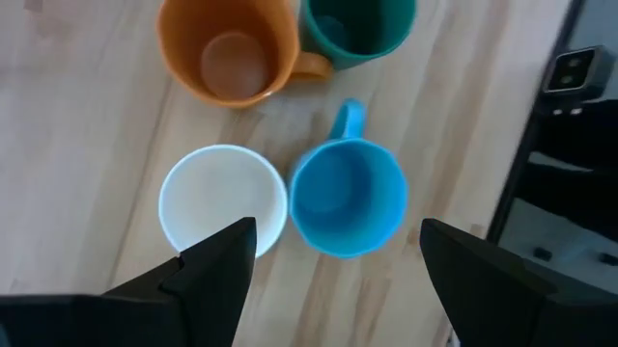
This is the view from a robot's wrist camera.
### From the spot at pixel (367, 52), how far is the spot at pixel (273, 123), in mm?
Best guess: 107 mm.

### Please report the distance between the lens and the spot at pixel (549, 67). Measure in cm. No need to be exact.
Its depth is about 35 cm.

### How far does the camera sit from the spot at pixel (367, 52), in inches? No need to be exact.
11 in or so.

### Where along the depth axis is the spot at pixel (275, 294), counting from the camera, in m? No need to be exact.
That's 0.32 m.

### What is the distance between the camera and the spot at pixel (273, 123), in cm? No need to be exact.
The depth is 30 cm.

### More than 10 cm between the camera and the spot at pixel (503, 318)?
No

